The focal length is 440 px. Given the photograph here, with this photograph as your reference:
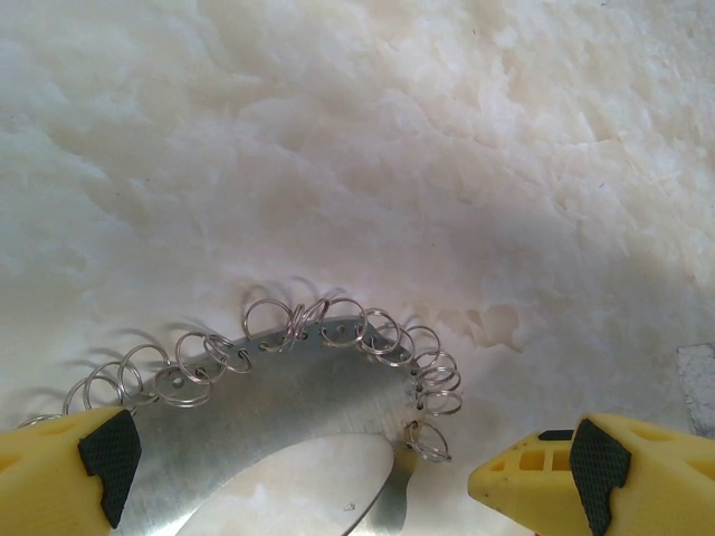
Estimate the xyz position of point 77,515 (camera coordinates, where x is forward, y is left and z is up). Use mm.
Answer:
(76, 48, -43)

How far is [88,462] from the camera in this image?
79mm

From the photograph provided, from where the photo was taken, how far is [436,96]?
26.9 centimetres

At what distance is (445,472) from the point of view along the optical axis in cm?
22.8

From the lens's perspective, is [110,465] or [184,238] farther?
[184,238]

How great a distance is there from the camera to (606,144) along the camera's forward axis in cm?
33.8

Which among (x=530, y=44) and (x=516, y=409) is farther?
(x=530, y=44)

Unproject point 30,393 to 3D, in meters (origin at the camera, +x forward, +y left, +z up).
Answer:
(0.159, 0.117, -0.045)

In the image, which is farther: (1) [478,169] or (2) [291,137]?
(1) [478,169]

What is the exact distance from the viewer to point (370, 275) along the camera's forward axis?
0.229m

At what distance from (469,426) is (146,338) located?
6.70 inches

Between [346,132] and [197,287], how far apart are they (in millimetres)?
114

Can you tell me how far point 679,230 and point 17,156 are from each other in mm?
448

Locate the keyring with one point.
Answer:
(297, 323)

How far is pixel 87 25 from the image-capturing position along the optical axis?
189 mm

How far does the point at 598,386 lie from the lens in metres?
0.288

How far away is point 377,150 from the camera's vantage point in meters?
0.244

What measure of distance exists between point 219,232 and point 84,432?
129 mm
